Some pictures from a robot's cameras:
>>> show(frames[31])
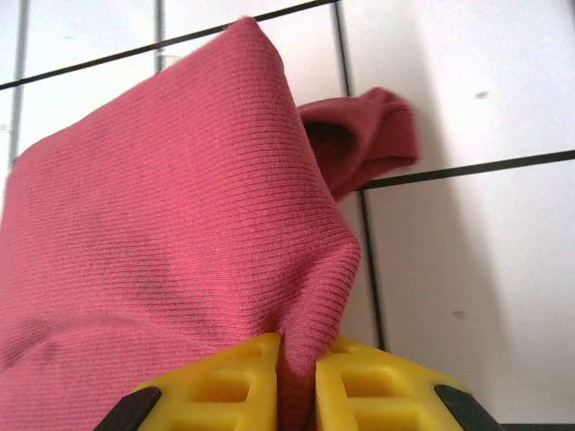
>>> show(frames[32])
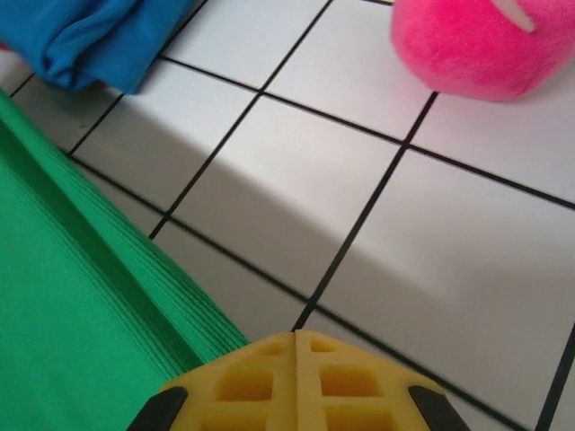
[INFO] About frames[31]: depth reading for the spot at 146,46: 20 cm
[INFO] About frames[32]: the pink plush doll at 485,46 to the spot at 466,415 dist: 15 cm
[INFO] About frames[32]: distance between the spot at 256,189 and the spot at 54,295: 13 cm
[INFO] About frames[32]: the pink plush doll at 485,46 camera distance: 15 cm
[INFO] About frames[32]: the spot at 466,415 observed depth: 14 cm
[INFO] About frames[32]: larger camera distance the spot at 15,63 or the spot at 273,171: the spot at 15,63
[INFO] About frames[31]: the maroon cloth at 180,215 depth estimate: 10 cm
